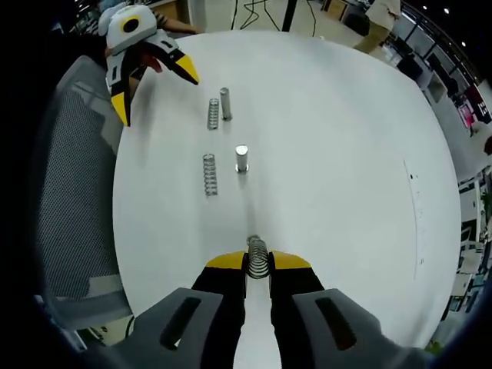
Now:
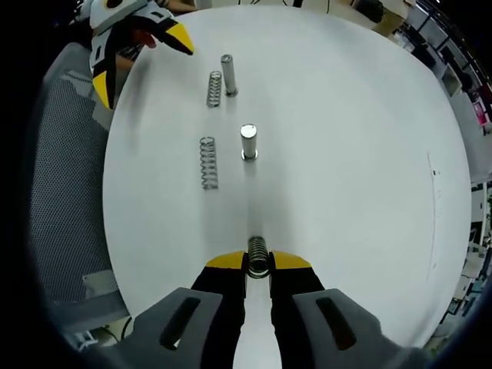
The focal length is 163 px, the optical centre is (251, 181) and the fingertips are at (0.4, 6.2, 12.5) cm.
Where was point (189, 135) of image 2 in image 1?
[192, 152]
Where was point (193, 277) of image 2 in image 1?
[193, 278]
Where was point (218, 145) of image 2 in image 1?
[217, 160]
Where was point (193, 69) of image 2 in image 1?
[194, 95]
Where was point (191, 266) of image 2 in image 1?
[190, 268]
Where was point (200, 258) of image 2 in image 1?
[199, 260]
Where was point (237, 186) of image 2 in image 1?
[233, 194]
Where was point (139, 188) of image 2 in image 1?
[148, 196]
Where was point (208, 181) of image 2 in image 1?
[209, 189]
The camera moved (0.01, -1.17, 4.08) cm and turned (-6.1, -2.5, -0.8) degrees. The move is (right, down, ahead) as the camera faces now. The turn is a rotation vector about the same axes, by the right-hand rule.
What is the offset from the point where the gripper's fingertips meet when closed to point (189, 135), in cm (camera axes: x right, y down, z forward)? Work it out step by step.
In image 1: (192, 152)
Lens distortion: too large to triangulate
Estimated depth ~ 17.2 cm
Right of the camera ~ -7.1 cm
Down from the camera ~ -5.3 cm
Offset = (right, down, depth) - fingertips = (-7.1, -5.3, 17.2) - (0.4, 6.2, 12.5) = (-7.5, -11.5, 4.7) cm
Between the fingers? no
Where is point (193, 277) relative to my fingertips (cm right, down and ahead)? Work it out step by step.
In image 1: (193, 278)
Lens distortion: too large to triangulate
Estimated depth ~ 14.7 cm
Right of the camera ~ -6.3 cm
Down from the camera ~ 10.5 cm
Offset = (right, down, depth) - fingertips = (-6.3, 10.5, 14.7) - (0.4, 6.2, 12.5) = (-6.7, 4.3, 2.2) cm
Between the fingers? no
